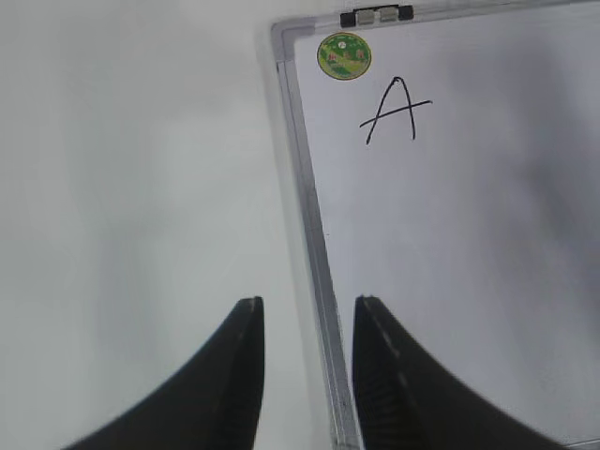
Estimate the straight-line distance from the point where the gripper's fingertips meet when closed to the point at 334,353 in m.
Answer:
0.28

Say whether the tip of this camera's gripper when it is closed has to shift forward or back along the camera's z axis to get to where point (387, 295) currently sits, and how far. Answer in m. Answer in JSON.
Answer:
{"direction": "forward", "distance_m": 0.281}

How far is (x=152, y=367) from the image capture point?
0.39 m

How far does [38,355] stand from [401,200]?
0.34 m

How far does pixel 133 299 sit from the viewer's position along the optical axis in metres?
0.40

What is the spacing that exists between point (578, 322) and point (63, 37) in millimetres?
551

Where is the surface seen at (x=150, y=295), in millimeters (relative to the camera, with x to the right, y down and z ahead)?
(-130, 75, 403)

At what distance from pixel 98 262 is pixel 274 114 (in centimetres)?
20.9

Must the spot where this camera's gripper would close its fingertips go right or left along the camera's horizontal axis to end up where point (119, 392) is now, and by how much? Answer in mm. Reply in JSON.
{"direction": "left", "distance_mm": 151}

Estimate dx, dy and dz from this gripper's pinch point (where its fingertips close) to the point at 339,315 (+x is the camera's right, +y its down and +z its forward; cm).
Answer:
(3.2, 5.9, 27.7)

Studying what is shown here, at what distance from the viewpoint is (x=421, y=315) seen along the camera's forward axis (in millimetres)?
398

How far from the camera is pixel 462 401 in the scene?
2.90 inches

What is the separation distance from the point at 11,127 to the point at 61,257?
5.48 inches

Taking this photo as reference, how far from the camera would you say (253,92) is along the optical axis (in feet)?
1.49

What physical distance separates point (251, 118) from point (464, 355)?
28.6 centimetres

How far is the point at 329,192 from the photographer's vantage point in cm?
42.5

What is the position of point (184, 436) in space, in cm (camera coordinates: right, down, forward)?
(-1.6, 3.1, 6.3)

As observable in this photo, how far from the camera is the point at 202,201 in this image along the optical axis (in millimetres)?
425

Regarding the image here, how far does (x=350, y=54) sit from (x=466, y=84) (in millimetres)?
117

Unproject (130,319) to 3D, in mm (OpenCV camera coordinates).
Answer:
(-145, 94, 398)

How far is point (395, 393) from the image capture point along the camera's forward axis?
0.08m

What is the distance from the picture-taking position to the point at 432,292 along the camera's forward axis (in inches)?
15.86
